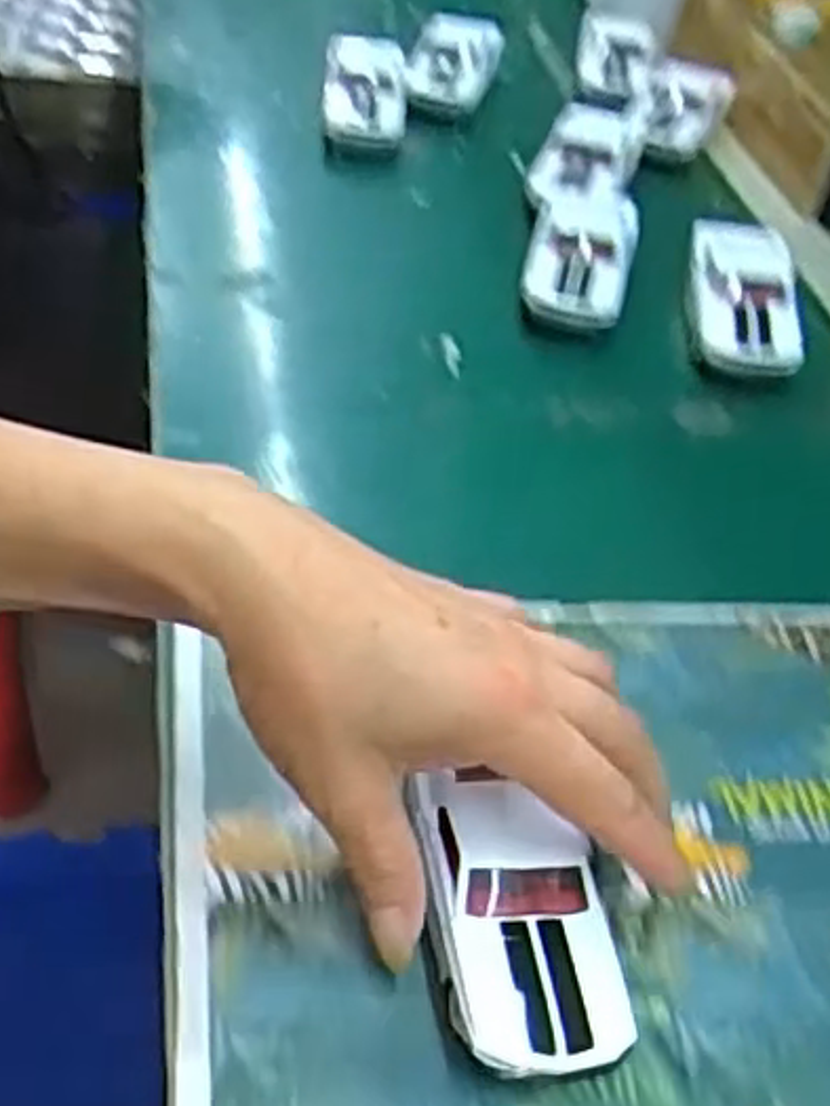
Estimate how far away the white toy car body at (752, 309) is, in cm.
65.8
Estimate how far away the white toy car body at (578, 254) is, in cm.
68.4
